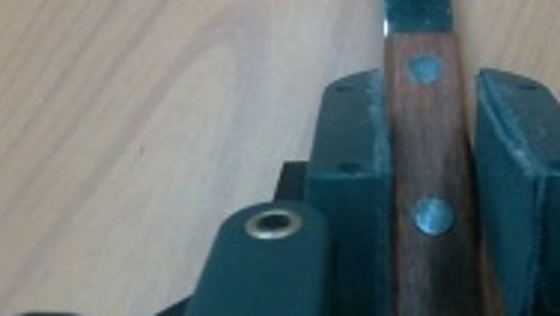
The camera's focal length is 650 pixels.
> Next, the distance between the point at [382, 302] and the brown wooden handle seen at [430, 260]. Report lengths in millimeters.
12 mm
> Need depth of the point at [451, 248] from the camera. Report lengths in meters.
0.092 m
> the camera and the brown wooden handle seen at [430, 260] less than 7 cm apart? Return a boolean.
False
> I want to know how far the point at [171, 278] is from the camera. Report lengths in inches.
4.8 in
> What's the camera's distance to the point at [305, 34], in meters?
0.136 m
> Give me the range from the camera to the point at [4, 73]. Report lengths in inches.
6.2 in
